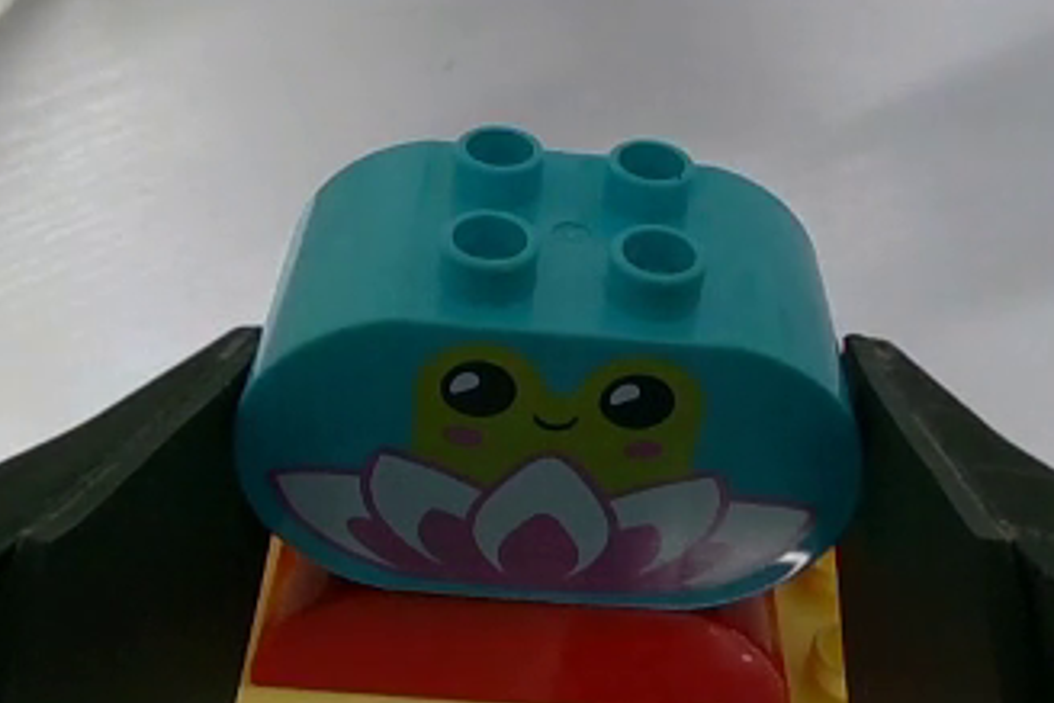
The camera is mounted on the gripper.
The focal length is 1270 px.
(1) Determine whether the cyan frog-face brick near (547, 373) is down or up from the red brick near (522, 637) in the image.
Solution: up
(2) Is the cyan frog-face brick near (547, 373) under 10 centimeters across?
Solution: yes
